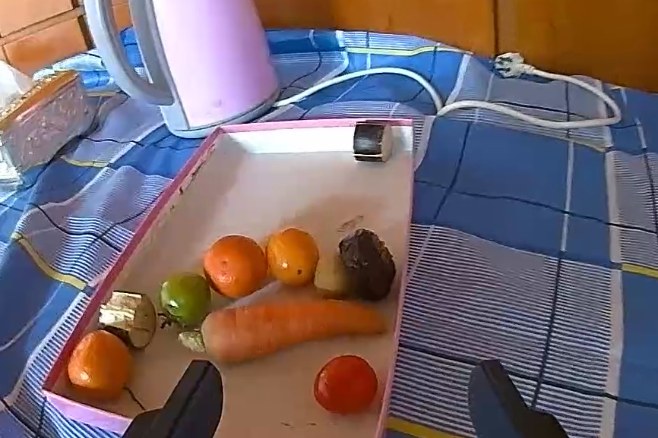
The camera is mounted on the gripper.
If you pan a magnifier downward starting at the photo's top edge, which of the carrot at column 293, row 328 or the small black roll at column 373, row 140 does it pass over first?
the small black roll
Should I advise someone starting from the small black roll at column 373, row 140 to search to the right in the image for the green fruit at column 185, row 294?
no
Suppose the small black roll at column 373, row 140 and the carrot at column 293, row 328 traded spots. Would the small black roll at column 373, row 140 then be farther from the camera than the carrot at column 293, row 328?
no
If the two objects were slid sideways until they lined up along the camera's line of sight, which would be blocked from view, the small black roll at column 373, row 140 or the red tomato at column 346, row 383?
the small black roll
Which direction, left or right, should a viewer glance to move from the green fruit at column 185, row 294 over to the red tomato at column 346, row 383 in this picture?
right
